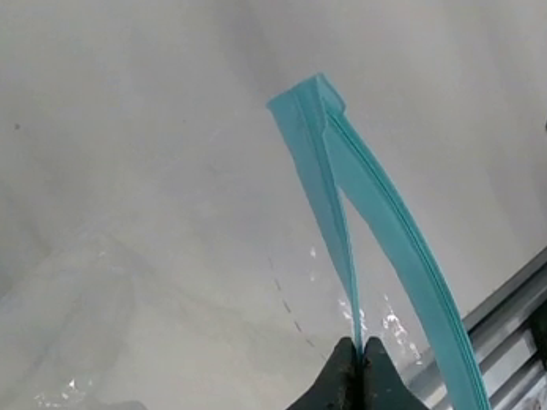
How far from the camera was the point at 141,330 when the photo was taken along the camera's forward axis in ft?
1.060

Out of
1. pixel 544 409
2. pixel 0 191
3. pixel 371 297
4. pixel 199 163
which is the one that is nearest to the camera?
pixel 0 191

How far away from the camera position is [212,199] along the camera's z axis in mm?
349

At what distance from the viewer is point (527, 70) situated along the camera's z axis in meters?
0.487

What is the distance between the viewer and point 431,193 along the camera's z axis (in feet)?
1.404

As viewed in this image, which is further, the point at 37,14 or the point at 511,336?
the point at 511,336

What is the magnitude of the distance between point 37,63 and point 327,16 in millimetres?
173

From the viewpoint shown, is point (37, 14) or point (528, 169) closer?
point (37, 14)

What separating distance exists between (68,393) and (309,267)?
150mm

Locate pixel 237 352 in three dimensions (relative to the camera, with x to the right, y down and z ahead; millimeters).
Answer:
(-21, 83, 348)

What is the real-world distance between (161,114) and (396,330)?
204 mm

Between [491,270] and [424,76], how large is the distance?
0.153 metres

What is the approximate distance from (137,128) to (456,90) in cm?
23.5

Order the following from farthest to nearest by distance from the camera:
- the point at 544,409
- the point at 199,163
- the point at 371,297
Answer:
the point at 544,409
the point at 371,297
the point at 199,163

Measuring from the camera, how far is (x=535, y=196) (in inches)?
19.06

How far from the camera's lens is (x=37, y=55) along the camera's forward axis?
313mm

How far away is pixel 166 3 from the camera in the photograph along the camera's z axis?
34.6cm

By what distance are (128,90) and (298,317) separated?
156 millimetres

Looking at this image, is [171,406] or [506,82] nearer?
[171,406]

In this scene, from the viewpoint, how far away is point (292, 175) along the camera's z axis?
375 mm

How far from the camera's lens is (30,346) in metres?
0.299

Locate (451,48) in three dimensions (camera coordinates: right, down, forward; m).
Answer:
(0.129, -0.114, 0.447)

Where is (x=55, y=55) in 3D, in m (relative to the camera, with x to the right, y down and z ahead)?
(-0.102, -0.070, 0.318)
